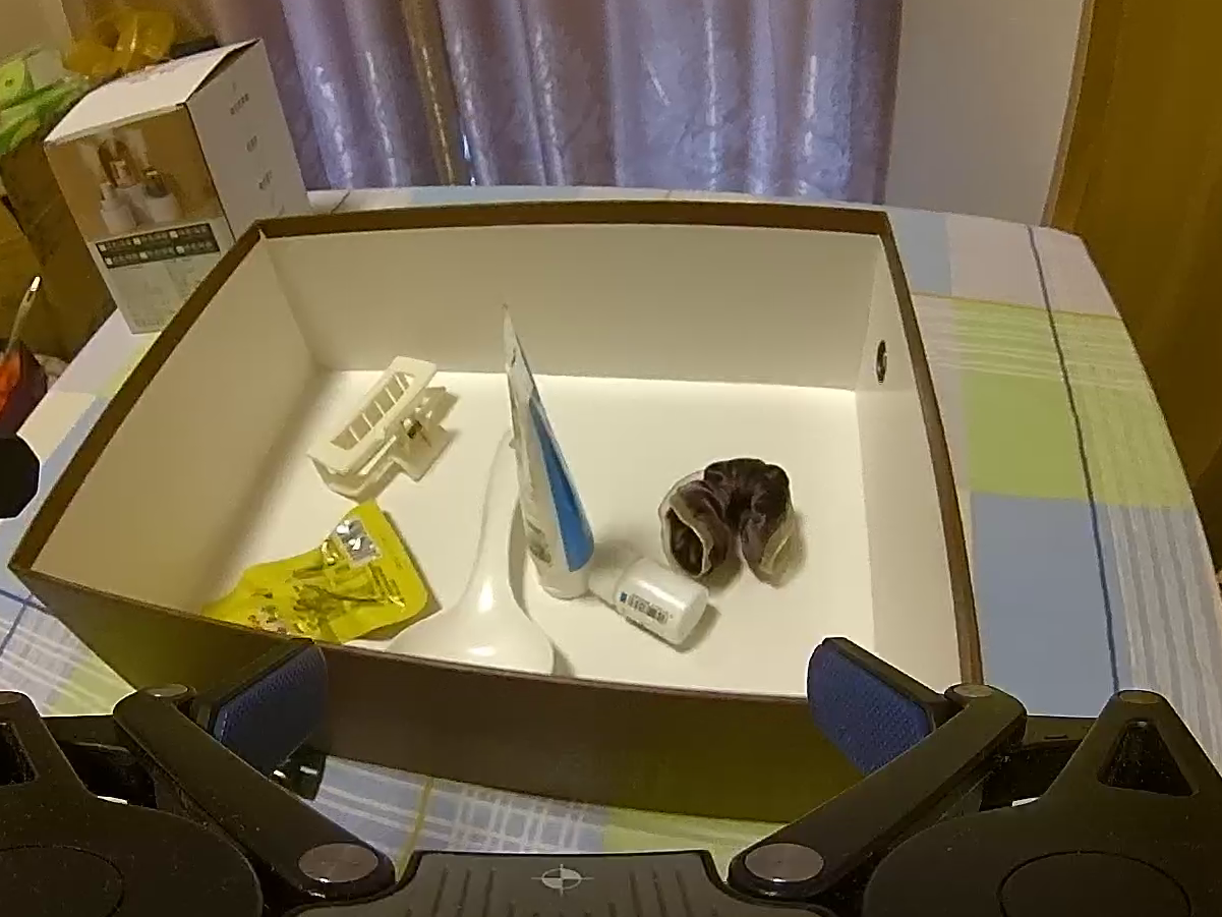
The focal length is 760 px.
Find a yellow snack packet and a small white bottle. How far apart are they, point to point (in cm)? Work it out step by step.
Yellow snack packet: pixel (324, 587), depth: about 34.2 cm
Small white bottle: pixel (661, 597), depth: about 31.2 cm
Gap across the image: about 15.3 cm
Depth gap = 34.2 - 31.2 = 3.0 cm
Total distance = sqrt(gap across the image^2 + depth gap^2) = sqrt(15.3^2 + 3.0^2) = 15.6 cm
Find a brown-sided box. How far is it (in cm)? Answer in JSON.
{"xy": [237, 307], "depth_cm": 38.9}
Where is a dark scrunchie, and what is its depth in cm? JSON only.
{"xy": [731, 516], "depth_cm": 33.8}
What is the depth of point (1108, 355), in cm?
40.7
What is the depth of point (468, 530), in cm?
38.0
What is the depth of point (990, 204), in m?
0.666
